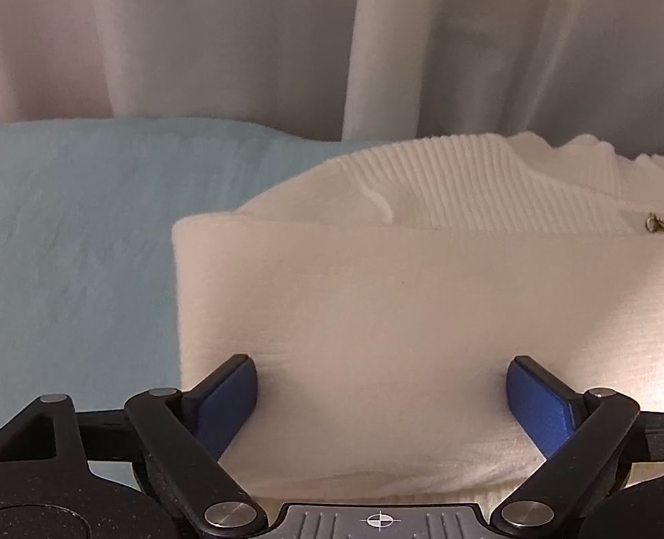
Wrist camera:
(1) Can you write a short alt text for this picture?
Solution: A robot gripper with blue finger pads reaches toward a white garment on a light blue surface, with pale drapery behind.
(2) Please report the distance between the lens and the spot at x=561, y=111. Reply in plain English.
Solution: Estimated at 352 mm.
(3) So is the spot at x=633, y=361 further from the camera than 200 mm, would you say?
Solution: No.
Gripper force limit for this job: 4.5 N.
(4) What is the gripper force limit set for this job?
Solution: The gripper force limit is 4.5 N.
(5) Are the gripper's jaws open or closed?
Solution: Open.
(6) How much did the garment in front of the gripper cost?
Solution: Can't tell from the photo.
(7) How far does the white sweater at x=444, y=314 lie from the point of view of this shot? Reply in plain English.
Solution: Depth: 168 mm.
